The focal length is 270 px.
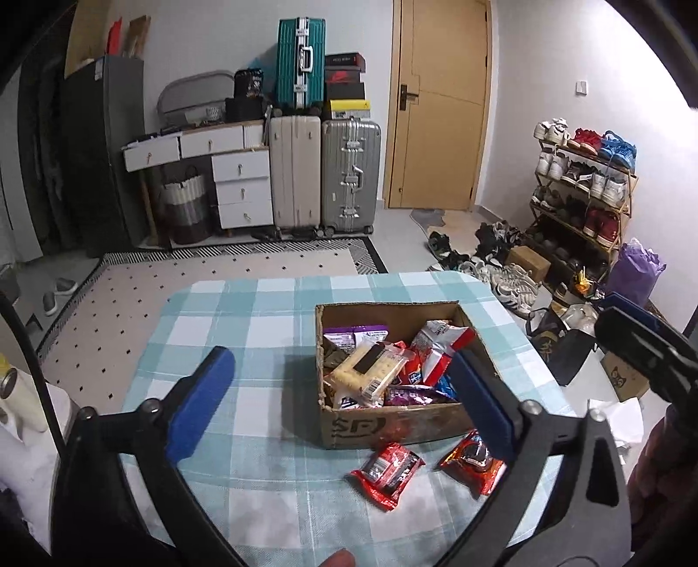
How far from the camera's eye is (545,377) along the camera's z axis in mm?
339

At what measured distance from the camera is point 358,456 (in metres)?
0.27

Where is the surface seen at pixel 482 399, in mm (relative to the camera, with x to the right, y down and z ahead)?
(51, 45, 79)

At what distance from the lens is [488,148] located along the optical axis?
2.05 m

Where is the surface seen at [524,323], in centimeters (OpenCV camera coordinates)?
(89.5, 24.0, 107.7)

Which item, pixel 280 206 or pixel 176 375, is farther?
pixel 280 206

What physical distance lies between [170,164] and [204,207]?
55.0 centimetres

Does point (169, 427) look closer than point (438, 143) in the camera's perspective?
Yes

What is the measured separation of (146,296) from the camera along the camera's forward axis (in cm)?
114.5

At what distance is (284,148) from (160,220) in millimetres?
1077

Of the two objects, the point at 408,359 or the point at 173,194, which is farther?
the point at 173,194

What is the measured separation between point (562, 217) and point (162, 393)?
1.84m

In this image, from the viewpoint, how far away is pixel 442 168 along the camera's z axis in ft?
6.96

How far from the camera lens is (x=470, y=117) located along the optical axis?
187.4 centimetres

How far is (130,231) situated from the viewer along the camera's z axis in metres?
1.45

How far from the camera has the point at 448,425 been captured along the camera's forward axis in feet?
0.81

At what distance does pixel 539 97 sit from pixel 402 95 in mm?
1136
